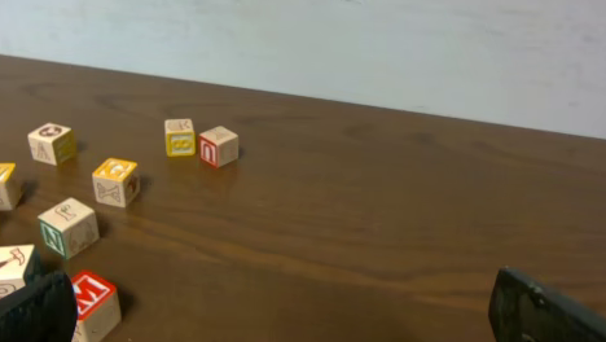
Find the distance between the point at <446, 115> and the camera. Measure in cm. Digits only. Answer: 59.4
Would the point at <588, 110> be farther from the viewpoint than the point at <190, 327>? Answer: Yes
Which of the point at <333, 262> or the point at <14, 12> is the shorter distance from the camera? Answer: point at <333, 262>
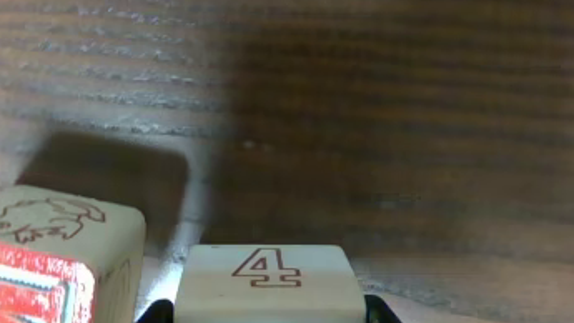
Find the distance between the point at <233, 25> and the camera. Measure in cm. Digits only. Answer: 10.5
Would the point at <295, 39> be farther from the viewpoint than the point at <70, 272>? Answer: Yes
